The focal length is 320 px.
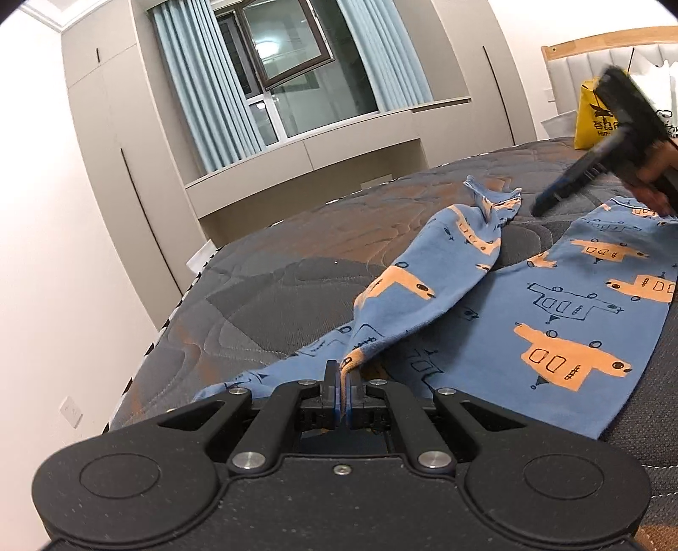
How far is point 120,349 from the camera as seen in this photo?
1.253m

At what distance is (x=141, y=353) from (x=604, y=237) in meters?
1.838

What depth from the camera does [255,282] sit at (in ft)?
1.866

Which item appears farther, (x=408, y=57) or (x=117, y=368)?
(x=408, y=57)

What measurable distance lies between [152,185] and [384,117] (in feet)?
4.407

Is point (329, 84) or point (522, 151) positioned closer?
point (522, 151)

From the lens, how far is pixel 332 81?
2.259 meters

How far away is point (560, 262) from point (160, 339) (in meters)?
0.613

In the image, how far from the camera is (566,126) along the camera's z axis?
1.211 m

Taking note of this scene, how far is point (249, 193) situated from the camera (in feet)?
5.201

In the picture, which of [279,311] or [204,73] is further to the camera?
[204,73]

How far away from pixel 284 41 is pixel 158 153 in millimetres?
1444

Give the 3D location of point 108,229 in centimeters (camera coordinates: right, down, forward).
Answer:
(-136.3, -37.0, 142.2)

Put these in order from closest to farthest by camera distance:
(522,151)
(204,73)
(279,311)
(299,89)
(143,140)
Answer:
(279,311)
(522,151)
(143,140)
(204,73)
(299,89)

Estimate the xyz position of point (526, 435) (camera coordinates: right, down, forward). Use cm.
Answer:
(4.4, 3.4, 6.2)

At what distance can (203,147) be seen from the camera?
180.0cm

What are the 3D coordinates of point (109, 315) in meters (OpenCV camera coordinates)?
(-1.170, 0.111, 1.253)

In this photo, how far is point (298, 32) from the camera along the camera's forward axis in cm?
186.2

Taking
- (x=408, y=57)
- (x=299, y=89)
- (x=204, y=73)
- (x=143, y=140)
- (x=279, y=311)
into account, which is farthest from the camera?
(x=299, y=89)

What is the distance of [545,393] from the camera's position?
160 mm

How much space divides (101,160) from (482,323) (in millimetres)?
1980

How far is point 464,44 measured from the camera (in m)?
1.499

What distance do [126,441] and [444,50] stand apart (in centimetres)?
237.0
